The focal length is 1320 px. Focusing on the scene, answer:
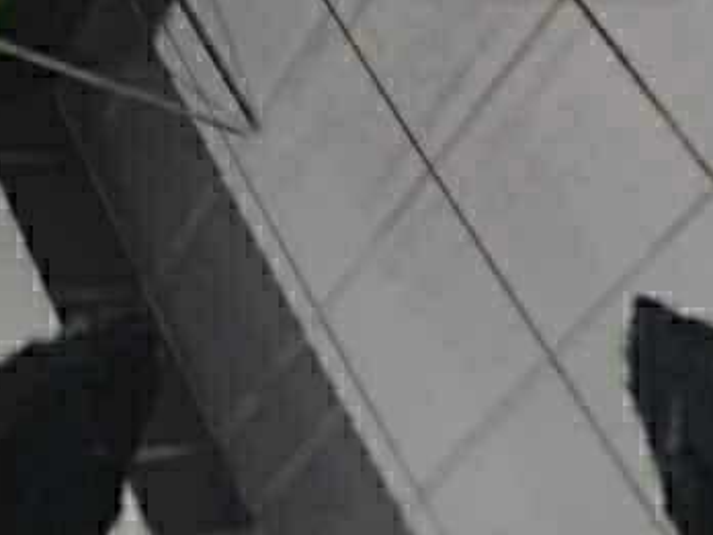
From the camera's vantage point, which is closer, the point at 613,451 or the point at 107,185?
the point at 613,451

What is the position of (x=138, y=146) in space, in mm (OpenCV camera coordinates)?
(-341, -190, 2101)

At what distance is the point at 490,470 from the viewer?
158.9 centimetres

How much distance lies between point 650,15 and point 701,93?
4.33 inches

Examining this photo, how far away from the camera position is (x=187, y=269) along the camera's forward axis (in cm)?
202.1

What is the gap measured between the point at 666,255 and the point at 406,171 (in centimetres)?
40.5

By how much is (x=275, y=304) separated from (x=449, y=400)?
1.143ft

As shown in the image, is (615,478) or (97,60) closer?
(615,478)

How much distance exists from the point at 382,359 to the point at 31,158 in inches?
30.22

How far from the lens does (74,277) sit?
205.0cm

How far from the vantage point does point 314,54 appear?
5.913 feet

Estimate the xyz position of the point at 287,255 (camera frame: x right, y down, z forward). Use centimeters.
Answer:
(-9.5, -1.7, 185.3)

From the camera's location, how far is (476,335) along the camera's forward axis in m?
1.602

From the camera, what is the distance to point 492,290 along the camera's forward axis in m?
1.581

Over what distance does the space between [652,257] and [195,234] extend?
2.683 ft

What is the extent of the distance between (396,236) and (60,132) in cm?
79.1

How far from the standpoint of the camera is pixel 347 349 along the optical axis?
177.0 cm

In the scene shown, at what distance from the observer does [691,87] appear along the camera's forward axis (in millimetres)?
1367

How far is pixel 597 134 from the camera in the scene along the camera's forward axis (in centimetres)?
146.0

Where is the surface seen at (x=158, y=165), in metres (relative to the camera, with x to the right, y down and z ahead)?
(-0.304, -0.158, 2.062)
